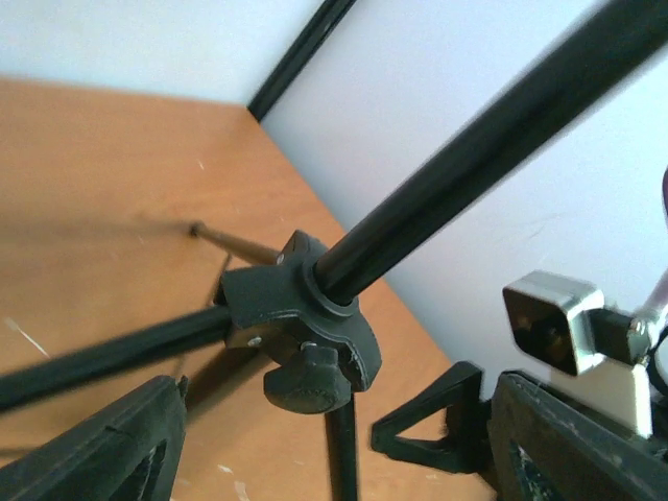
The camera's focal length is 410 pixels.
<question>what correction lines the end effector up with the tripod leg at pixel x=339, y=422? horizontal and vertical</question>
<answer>right: 0.2 cm, then down: 5.3 cm</answer>
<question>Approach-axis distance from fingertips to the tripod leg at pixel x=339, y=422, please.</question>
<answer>about 4.3 cm</answer>
